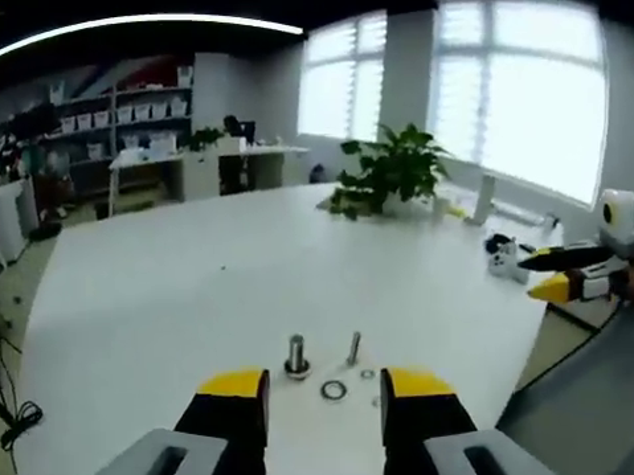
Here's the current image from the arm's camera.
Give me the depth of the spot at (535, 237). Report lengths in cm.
101.8 centimetres from the camera.
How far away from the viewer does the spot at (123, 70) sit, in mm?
Looks like 3591 millimetres.
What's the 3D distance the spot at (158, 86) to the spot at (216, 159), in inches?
Just about 113.9 inches.
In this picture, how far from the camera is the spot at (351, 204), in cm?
Its depth is about 98.5 centimetres.
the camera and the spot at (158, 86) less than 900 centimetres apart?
yes
